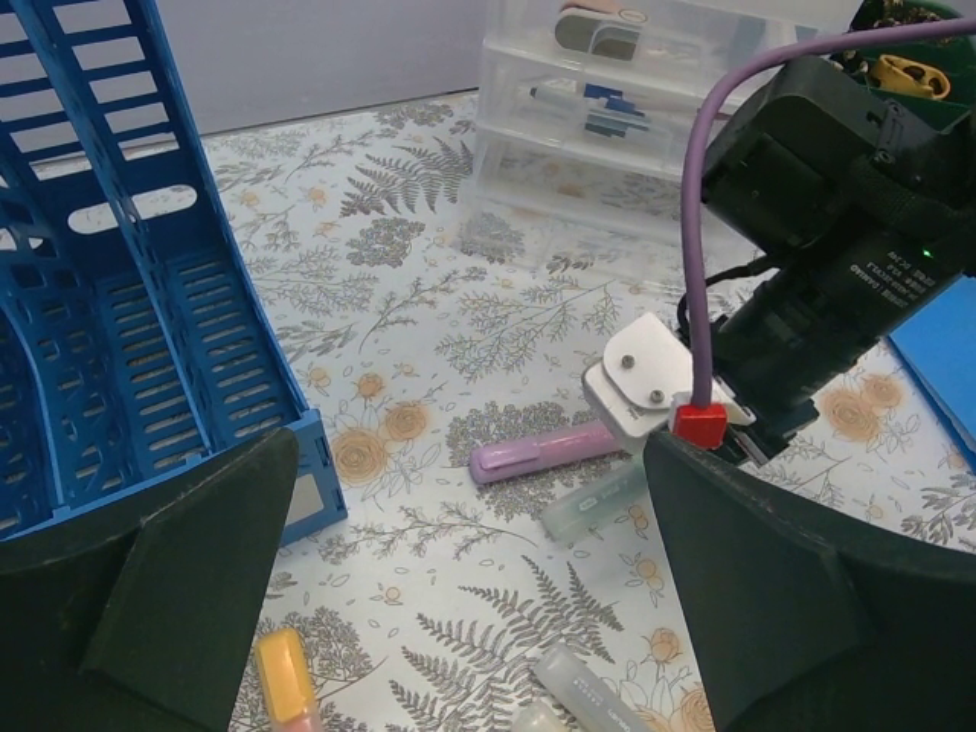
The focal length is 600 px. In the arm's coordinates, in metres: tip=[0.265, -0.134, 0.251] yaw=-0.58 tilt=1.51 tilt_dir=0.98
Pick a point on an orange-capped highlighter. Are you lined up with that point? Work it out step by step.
Orange-capped highlighter: at (285, 682)
Spot straight below the gripper: (431, 645)
Gap right in the image ≈ -0.074 m
Gap up in the image ≈ -0.022 m
Image right, in the arm's axes = (cos(yaw), sin(yaw)) = (cos(-0.58), sin(-0.58)) = (0.836, -0.548)
Image up, in the arm's axes = (-sin(yaw), cos(yaw)) = (0.548, 0.836)
Move = gap right × image right + gap up × image up = -0.074 × (0.836, -0.548) + (-0.022) × (0.548, 0.836) = (-0.074, 0.022) m
New position = tip + move = (0.265, -0.134) + (-0.074, 0.022) = (0.191, -0.112) m
Length of the move = √((-0.074)² + 0.022²) = 0.077 m
Lined up (within 0.02 m)? 0.077 ≥ 0.02, so no
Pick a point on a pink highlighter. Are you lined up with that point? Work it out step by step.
Pink highlighter: at (513, 458)
Spot straight below the gripper: (431, 645)
Gap right in the image ≈ 0.047 m
Gap up in the image ≈ 0.109 m
Image right, in the arm's axes = (cos(yaw), sin(yaw)) = (cos(-0.58), sin(-0.58)) = (0.836, -0.548)
Image up, in the arm's axes = (-sin(yaw), cos(yaw)) = (0.548, 0.836)
Move = gap right × image right + gap up × image up = 0.047 × (0.836, -0.548) + 0.109 × (0.548, 0.836) = (0.099, 0.065) m
New position = tip + move = (0.265, -0.134) + (0.099, 0.065) = (0.364, -0.069) m
Length of the move = √(0.099² + 0.065²) = 0.118 m
Lined up (within 0.02 m)? 0.118 ≥ 0.02, so no
